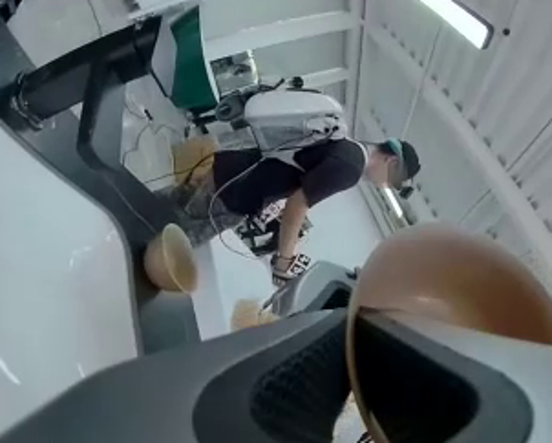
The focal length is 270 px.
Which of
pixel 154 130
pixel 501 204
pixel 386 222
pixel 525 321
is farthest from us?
pixel 386 222

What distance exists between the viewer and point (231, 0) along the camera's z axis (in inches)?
104.96

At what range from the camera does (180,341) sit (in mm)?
456

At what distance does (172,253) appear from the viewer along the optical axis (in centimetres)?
47.2

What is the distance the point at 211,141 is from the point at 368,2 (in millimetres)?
2571

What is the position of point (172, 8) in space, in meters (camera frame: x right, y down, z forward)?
(-1.152, -2.025, 2.293)

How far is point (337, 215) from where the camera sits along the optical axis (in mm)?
4420

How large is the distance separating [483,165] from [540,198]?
1.853ft

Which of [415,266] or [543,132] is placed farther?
[543,132]

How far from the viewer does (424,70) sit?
2.347 metres

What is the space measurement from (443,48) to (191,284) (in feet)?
9.208

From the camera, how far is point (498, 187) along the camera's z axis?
5.882 feet

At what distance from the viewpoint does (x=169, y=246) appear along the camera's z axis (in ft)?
1.516

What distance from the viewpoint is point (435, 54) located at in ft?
6.842

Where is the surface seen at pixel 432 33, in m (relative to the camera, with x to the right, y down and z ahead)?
(1.450, -1.832, 1.998)

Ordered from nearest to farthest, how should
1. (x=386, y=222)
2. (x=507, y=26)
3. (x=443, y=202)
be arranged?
(x=507, y=26), (x=443, y=202), (x=386, y=222)

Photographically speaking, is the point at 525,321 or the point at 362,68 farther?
the point at 362,68

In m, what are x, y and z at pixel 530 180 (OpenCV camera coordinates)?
(1.955, -0.257, 1.541)

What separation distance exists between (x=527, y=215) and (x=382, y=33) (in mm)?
2736

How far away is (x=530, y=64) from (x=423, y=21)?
4.502 ft

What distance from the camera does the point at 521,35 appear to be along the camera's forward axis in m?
1.090

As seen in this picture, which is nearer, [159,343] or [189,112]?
[159,343]

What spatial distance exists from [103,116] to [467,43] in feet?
8.542
